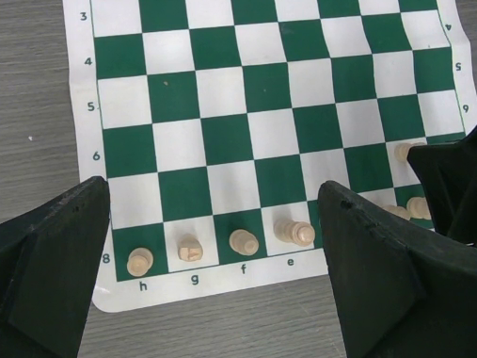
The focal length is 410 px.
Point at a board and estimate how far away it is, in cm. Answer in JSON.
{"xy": [259, 73], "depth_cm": 32.4}
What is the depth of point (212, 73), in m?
0.32
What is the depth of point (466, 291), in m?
0.06
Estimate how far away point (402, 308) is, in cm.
8.1
